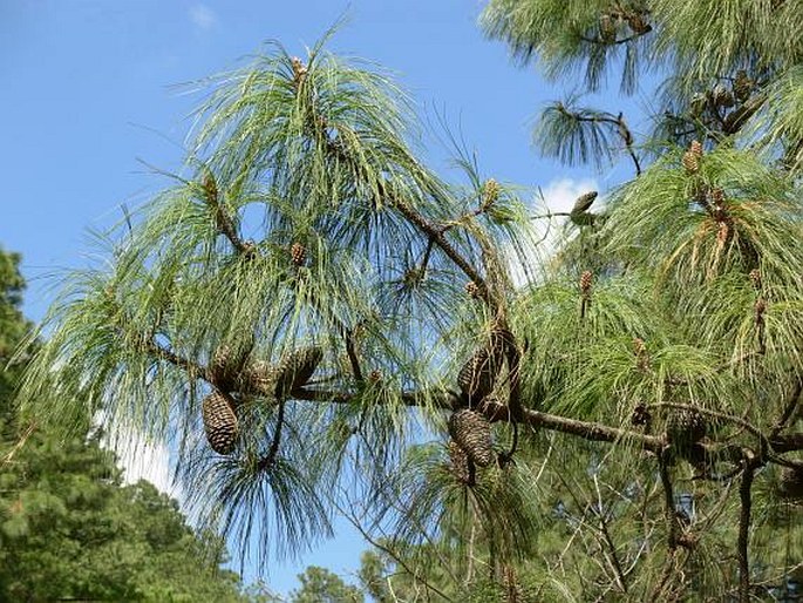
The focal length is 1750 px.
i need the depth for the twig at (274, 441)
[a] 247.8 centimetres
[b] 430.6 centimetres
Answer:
a
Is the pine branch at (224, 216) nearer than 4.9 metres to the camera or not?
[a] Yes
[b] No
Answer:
a
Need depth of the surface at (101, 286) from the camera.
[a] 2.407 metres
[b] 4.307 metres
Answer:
a
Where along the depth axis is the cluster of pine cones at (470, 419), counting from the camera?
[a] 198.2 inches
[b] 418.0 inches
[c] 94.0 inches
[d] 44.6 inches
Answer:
c
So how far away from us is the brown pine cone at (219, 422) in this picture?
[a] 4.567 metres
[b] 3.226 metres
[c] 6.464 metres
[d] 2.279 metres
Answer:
d
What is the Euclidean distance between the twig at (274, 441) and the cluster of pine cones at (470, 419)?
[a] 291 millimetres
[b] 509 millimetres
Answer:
a
